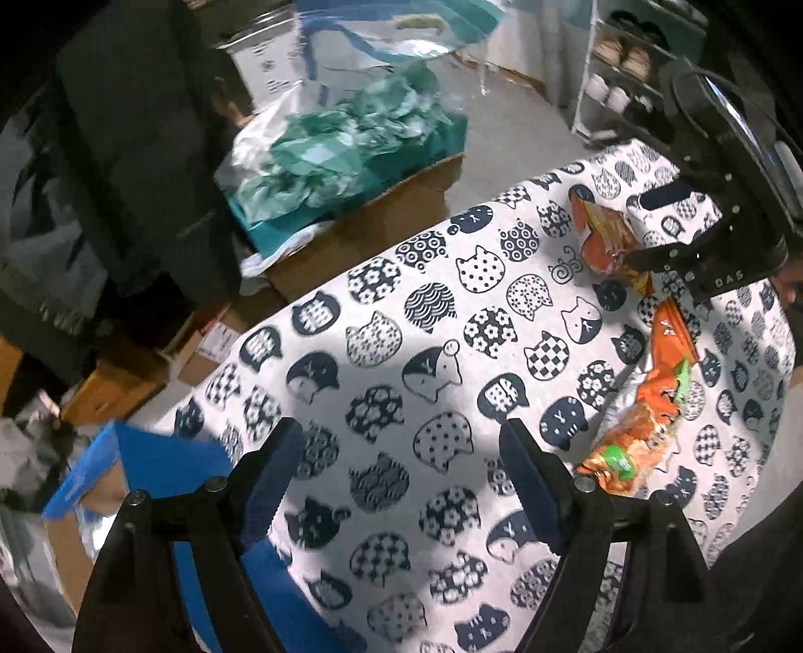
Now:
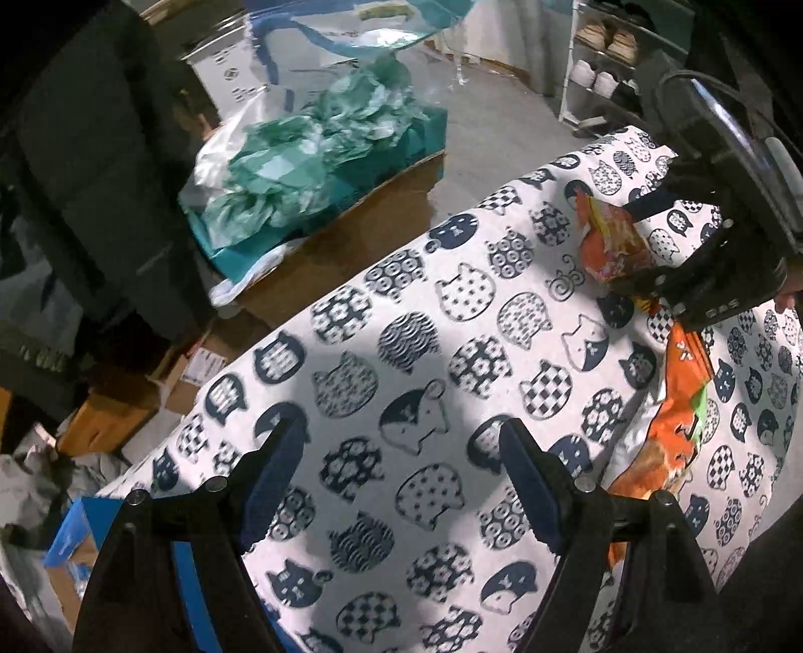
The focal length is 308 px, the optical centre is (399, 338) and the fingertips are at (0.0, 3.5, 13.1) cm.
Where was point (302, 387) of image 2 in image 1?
[335, 339]
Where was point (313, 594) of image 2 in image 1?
[329, 533]
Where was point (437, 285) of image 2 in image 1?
[456, 261]
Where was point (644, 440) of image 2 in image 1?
[632, 402]
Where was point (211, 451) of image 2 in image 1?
[242, 396]
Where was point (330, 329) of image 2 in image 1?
[364, 291]
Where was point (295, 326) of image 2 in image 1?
[332, 287]
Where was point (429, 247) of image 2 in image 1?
[451, 230]
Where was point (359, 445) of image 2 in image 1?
[382, 392]
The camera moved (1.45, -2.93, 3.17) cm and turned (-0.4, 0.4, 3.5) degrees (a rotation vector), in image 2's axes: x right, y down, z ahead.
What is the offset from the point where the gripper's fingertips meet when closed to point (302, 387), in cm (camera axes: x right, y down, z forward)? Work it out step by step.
Match in image 1: (335, 339)
Lens distortion: small
Without the rotation = (335, 339) rotated by (0.4, -0.4, -3.5) degrees = (333, 341)
Parallax in y = 341 - 387 = -46 px
Pixels from centre = 341 - 338 = 3 px
Depth = (focal length · move down - pixels from centre · move ahead) / parallax = (308 · (-2.93) - 3 · 3.17) / (-46) = (-902.44 - 9.51) / (-46) = -911.95 / (-46) = 19.8 cm
Right of the camera ≈ -6.5 cm
Down from the camera ≈ 3.2 cm
From the fingertips = (right, down, depth) - fingertips = (-6.5, 3.2, 19.8) - (0.0, 3.5, 13.1) = (-6.5, -0.3, 6.7) cm
Would the fingertips close on that exact spot? no
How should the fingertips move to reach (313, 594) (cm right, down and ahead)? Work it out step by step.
Match in image 1: (329, 533)
Lens distortion: too large to triangulate
Depth by eye ≈ 13.5 cm
Right of the camera ≈ -5.3 cm
Down from the camera ≈ 15.7 cm
From the fingertips = (right, down, depth) - fingertips = (-5.3, 15.7, 13.5) - (0.0, 3.5, 13.1) = (-5.3, 12.2, 0.4) cm
Would the fingertips close on that exact spot? no
